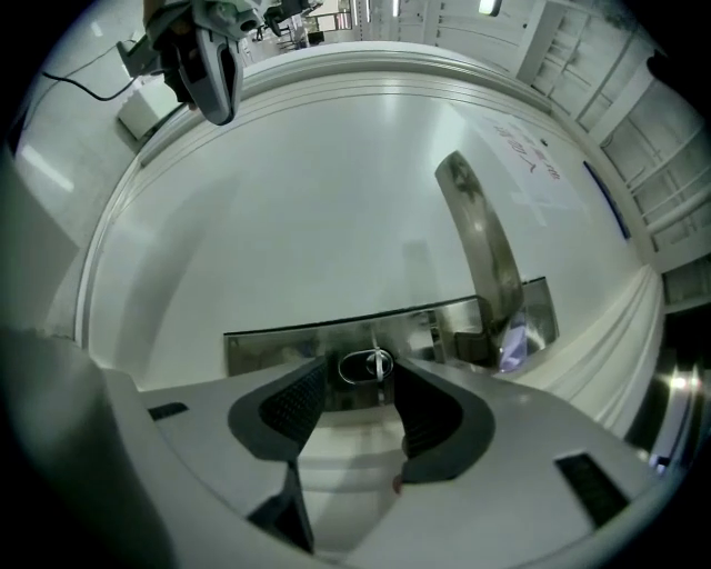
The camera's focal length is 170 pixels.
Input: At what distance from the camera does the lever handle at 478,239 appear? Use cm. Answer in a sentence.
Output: The photo places the lever handle at 478,239 at a depth of 8.4 centimeters.
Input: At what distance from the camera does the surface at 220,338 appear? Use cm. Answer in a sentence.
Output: The photo places the surface at 220,338 at a depth of 14.0 centimeters.
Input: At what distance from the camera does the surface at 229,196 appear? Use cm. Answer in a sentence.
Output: The photo places the surface at 229,196 at a depth of 18.6 centimeters.
